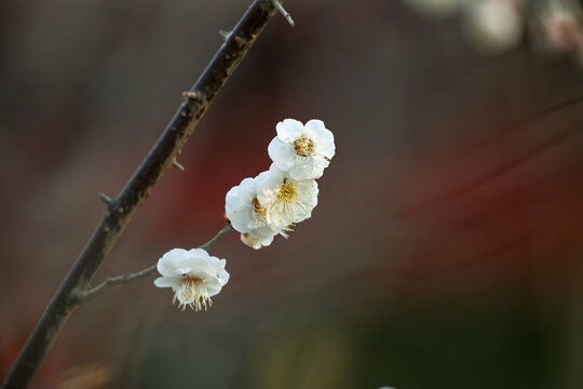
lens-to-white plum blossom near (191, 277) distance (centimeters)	29
